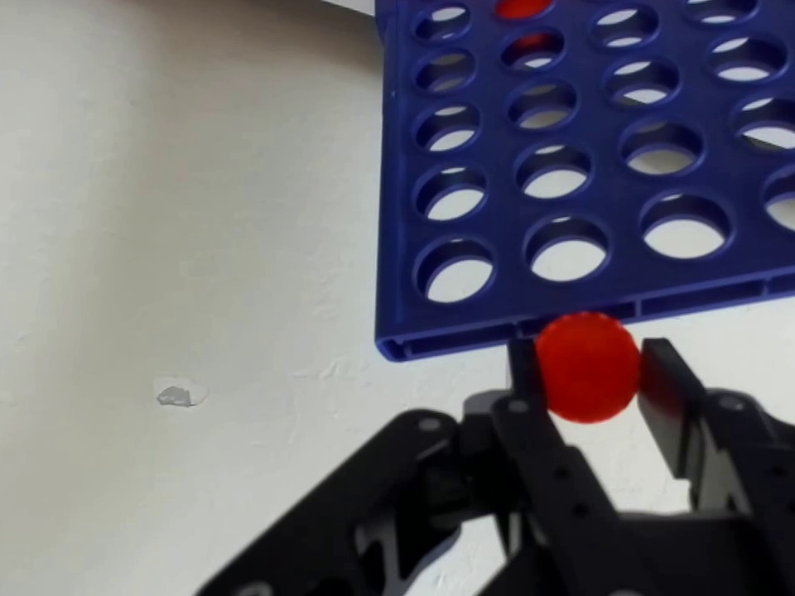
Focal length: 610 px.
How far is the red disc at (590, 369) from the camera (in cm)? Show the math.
True span: about 2.9 cm
Edges: (580, 313), (601, 420)
Span in the image = sqrt((601 - 580)^2 + (420 - 313)^2) = 109 px
Distance from the camera = focal length * true span / span in the image = 610 * 2.9 / 109 = 16.2 cm
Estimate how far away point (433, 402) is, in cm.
31.0
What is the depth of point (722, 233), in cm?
17.5
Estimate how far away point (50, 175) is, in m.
0.287
